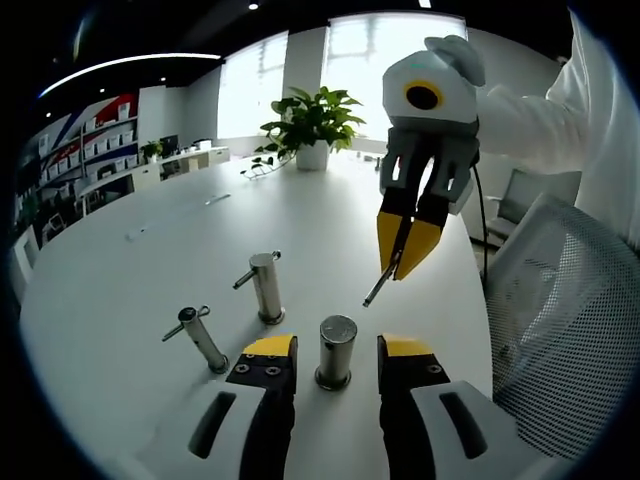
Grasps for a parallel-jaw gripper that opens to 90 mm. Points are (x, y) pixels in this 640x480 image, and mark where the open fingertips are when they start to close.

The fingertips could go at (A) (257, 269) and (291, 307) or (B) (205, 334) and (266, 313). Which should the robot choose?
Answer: A

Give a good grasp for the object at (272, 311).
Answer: [[238, 276], [287, 313]]

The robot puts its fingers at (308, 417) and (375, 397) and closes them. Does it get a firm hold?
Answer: No

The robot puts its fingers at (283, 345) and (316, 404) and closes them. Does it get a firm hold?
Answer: No

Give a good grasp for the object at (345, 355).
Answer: [[307, 361], [358, 350]]

